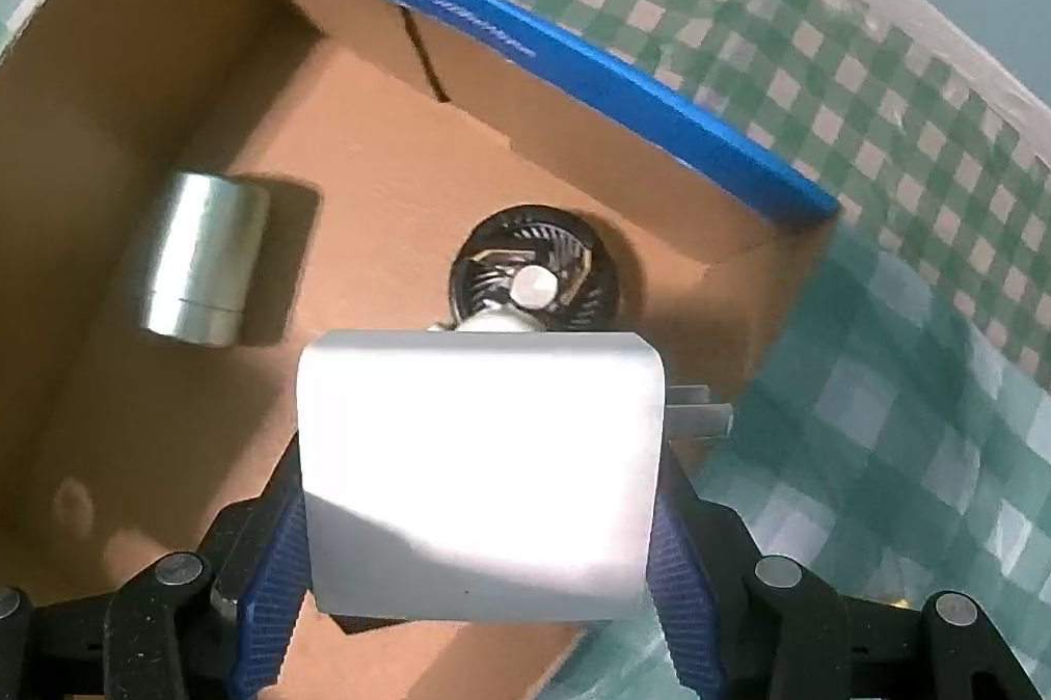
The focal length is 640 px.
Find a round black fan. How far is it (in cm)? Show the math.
Position in the image: (502, 263)
Opposite edges: (456, 260), (617, 273)
Apparent span = √((617 - 456)² + (273 - 260)²) = 162 px
Physical span ≈ 5.5 cm
Depth = focal length · physical span / apparent span = 640 · 5.5 / 162 = 21.7 cm
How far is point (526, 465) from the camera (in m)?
0.093
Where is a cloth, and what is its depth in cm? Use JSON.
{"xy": [888, 455], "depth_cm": 22.5}
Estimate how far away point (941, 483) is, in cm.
22.1
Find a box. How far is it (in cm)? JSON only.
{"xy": [231, 32], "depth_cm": 24.3}
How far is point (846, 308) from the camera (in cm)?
23.2
